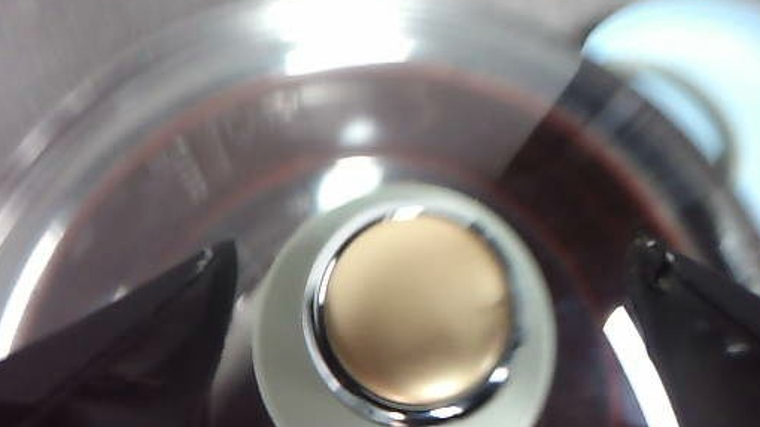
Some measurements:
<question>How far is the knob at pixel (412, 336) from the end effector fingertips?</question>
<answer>approximately 0.015 m</answer>
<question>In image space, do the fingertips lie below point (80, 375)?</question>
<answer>no</answer>
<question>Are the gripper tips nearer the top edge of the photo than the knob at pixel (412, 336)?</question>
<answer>yes</answer>
